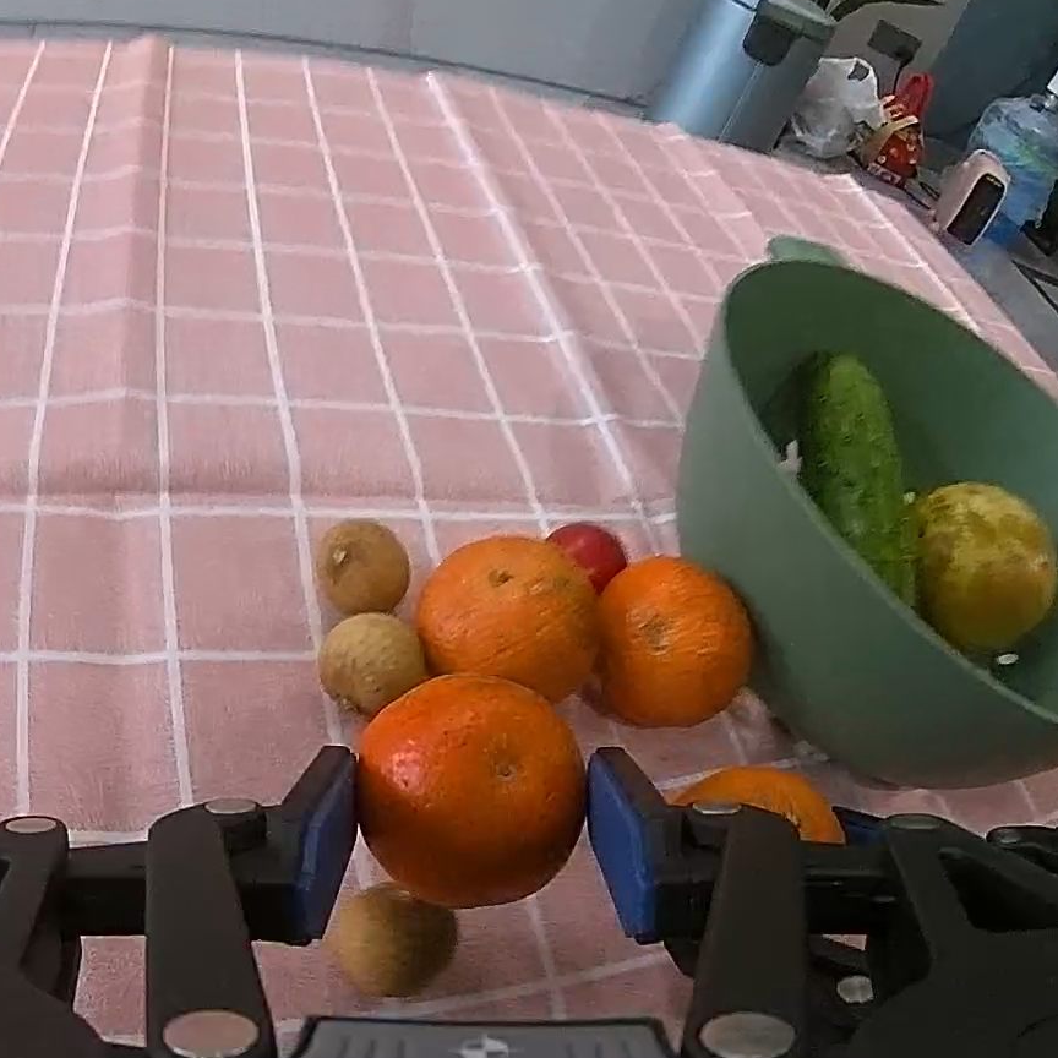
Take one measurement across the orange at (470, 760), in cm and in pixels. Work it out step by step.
True span ≈ 4.0 cm
Edge pixels: (466, 673), (478, 908)
Span in the image = √((478 − 466)² + (908 − 673)²) = 235 px
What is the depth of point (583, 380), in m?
0.346
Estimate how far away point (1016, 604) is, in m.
0.278
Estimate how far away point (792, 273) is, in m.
0.299
